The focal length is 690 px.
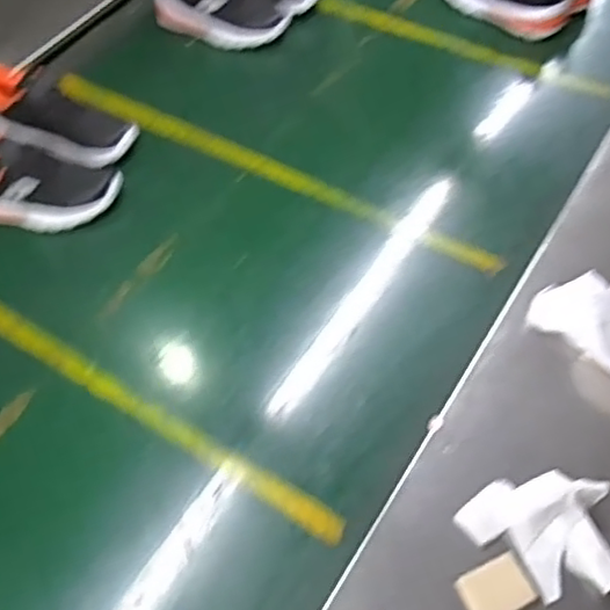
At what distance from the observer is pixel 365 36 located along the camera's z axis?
1.022 metres

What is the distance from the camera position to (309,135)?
1.027m

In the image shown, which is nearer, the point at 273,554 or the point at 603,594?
the point at 603,594

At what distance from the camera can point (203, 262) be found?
2.677 ft

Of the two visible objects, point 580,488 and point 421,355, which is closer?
point 580,488

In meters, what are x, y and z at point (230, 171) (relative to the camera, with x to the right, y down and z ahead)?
(-0.092, -0.165, 0.848)

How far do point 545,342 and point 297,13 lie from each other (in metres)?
0.631

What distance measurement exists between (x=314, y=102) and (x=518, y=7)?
31.5 cm

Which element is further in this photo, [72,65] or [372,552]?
[72,65]

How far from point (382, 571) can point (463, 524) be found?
8.1 cm

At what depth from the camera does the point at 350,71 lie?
1.010 metres

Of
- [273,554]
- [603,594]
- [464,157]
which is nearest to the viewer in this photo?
[603,594]

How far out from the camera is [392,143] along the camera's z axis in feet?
3.470

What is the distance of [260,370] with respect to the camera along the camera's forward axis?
0.824m

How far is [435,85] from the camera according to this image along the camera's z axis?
3.390 ft

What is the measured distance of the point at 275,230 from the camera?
83.7 cm

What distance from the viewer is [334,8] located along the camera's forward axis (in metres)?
1.046

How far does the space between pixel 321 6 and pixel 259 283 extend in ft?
1.587

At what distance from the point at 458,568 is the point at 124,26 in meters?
0.901

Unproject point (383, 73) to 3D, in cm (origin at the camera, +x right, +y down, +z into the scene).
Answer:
(11.6, -34.4, 102.0)

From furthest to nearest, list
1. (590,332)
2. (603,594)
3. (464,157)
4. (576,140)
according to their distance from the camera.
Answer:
(464,157), (576,140), (590,332), (603,594)

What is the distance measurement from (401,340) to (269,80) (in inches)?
19.10

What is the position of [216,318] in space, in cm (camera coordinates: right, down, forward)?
(-10.5, 1.6, 81.5)
